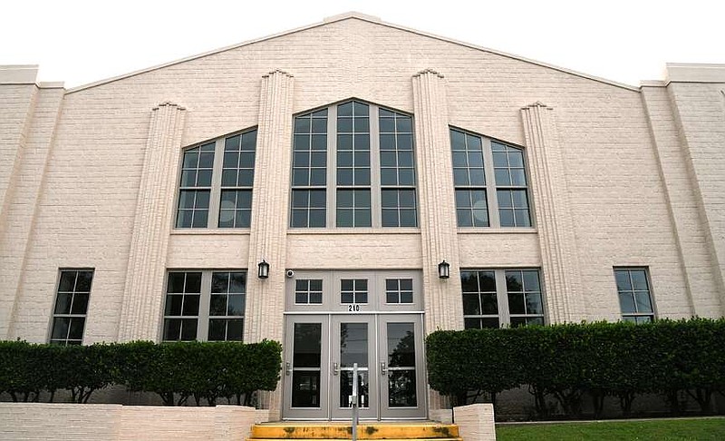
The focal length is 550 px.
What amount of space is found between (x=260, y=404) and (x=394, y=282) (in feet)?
14.6

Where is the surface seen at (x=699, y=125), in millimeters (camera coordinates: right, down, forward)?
(9543, -2684, 15500)

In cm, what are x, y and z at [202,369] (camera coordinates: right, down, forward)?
(-361, 337, 1234)

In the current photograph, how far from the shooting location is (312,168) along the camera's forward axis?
1549 centimetres

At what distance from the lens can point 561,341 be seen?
40.0 feet

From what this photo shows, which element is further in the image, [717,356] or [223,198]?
[223,198]

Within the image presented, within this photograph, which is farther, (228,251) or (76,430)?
(228,251)

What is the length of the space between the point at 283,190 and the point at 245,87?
12.0ft

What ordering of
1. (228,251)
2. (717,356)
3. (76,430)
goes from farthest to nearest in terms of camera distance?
(228,251) > (717,356) > (76,430)

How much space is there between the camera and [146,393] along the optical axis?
13.4 m

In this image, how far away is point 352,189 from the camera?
15.3 meters

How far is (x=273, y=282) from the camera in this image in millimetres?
13969

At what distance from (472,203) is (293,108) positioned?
19.3 feet

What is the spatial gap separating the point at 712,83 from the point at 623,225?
5.29 meters

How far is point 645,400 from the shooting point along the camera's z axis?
44.0 ft

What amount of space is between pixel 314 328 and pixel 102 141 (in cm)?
823

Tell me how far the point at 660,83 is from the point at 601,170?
11.5 feet

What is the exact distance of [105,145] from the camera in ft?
51.4

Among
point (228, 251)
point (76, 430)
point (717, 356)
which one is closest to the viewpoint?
point (76, 430)

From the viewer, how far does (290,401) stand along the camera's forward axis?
13258 mm

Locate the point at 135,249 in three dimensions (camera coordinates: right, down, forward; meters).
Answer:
(-5.96, 0.75, 14.35)

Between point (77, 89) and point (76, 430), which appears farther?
point (77, 89)

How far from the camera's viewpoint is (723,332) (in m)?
12.2
